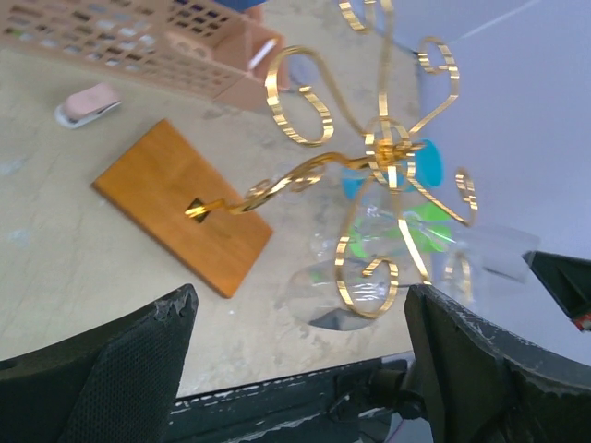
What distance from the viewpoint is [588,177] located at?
71.8 centimetres

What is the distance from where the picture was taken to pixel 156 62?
47.3cm

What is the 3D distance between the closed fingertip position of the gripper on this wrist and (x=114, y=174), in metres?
0.38

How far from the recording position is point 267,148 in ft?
2.06

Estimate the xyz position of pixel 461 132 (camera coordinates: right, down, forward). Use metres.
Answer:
(0.405, -0.218, 0.936)

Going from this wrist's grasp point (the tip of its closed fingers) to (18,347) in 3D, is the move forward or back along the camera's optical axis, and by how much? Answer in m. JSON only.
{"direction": "forward", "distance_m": 0.248}

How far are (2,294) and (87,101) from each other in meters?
0.21

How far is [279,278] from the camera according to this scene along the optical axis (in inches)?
23.97

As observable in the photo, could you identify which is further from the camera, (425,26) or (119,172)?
(425,26)

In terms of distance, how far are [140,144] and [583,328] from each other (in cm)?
51.8

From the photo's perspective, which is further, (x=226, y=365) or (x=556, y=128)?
(x=556, y=128)

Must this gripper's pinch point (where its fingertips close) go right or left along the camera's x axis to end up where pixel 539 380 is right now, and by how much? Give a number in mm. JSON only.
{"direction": "right", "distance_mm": 36}

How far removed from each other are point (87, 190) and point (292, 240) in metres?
0.29

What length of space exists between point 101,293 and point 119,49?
0.27m

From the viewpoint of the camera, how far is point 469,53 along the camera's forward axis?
0.94 meters

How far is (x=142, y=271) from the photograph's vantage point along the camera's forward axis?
0.48m

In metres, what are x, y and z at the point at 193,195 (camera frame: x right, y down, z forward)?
(-0.127, -0.033, 0.513)

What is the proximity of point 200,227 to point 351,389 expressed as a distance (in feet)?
1.23

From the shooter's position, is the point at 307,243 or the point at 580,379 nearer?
the point at 580,379

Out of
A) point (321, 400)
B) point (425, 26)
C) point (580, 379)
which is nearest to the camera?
point (580, 379)

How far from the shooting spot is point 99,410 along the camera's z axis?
89 mm

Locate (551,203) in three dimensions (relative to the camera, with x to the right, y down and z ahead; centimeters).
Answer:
(52.3, -3.7, 76.2)

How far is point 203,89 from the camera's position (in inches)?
21.44

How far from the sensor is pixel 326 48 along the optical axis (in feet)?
2.49

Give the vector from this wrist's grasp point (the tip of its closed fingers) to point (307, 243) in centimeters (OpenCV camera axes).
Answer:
(1.5, 0.9, 50.7)

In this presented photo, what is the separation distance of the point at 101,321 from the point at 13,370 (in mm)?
410

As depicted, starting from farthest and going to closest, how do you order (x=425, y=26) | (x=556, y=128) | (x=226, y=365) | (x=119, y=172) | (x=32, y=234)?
(x=425, y=26), (x=556, y=128), (x=226, y=365), (x=119, y=172), (x=32, y=234)
